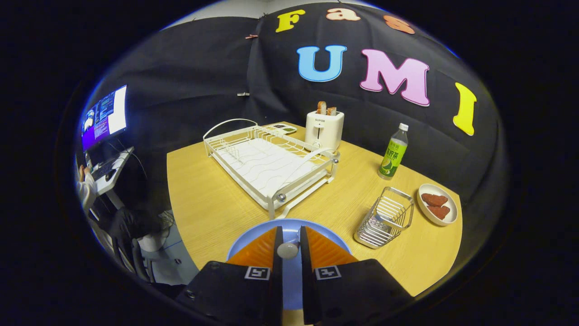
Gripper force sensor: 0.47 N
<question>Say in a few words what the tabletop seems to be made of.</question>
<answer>Light-colored wood</answer>
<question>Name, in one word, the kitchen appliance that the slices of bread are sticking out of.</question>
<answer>Toaster</answer>
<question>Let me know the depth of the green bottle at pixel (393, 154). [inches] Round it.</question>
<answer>I'd say 15 in.</answer>
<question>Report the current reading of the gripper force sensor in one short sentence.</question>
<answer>The gripper force sensor reads 0.47 N.</answer>
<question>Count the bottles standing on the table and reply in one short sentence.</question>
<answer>There is one bottle on the table.</answer>
